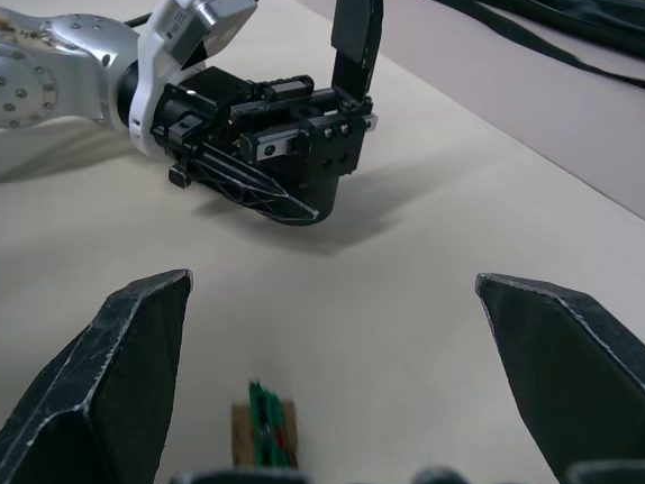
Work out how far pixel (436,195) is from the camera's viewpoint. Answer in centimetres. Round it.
~30 cm
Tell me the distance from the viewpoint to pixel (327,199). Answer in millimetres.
~242 mm
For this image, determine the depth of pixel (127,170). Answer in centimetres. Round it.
~29 cm
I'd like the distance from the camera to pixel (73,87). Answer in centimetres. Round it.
~25 cm
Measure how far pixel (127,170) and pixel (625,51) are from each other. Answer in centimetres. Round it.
~53 cm
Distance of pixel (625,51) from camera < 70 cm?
yep
